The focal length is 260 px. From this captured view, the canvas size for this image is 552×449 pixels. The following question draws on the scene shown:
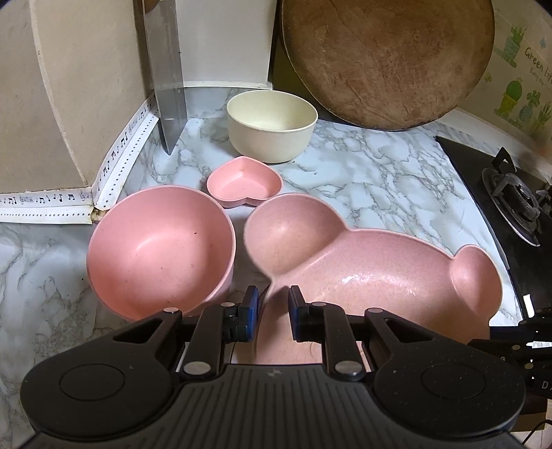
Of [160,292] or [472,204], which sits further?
[472,204]

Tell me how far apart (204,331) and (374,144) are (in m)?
0.402

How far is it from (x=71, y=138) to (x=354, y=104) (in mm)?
390

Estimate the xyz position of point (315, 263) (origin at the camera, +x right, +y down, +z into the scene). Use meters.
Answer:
(0.031, 0.024, 0.184)

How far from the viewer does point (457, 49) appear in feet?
0.861

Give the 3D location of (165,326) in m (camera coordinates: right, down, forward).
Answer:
(-0.040, 0.036, 0.085)

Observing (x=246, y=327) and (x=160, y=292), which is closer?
(x=246, y=327)

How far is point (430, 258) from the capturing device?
0.183 metres

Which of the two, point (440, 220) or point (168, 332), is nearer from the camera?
point (168, 332)

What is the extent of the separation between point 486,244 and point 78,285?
525mm

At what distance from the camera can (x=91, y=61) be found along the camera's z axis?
0.131 metres

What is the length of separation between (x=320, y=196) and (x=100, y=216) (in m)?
0.233

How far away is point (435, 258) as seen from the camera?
0.182m

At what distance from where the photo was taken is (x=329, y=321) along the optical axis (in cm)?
9.0

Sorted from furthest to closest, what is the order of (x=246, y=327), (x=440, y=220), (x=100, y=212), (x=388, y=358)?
(x=440, y=220)
(x=100, y=212)
(x=246, y=327)
(x=388, y=358)

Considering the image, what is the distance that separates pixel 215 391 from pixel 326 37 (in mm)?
378

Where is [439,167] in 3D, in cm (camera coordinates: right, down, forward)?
(30.0, -11.2, 38.8)

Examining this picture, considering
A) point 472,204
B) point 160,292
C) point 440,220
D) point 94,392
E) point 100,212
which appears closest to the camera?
point 94,392

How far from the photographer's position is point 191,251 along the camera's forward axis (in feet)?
0.738

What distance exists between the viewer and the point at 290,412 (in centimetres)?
4.6

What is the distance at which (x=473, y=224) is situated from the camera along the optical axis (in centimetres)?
31.4

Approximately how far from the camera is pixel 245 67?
1.052 feet

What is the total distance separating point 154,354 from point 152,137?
27.2 cm
